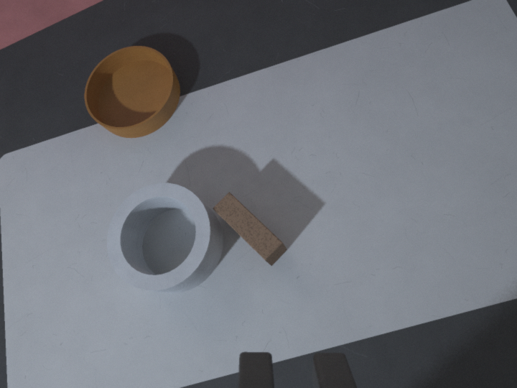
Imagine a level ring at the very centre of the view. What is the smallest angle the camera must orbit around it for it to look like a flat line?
70 degrees
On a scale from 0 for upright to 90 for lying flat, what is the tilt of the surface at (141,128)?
1 degree
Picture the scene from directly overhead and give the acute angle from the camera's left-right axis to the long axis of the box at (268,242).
45 degrees
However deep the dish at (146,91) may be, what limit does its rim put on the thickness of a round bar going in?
10.4 centimeters
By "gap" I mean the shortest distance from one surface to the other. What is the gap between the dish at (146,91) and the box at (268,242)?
13.4 centimeters
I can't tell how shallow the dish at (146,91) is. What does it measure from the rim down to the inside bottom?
2.4 centimeters
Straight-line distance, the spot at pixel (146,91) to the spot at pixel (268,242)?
25.3 centimeters
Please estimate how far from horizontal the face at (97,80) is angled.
88 degrees
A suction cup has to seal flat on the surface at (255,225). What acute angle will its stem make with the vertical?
0 degrees
